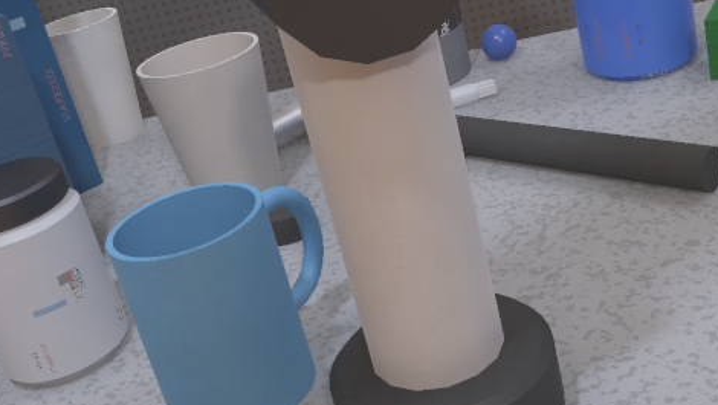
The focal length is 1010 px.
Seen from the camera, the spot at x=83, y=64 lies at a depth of 80.0 cm.
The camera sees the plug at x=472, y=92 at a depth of 71.9 cm.
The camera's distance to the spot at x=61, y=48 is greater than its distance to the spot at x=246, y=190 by 34.3 cm.
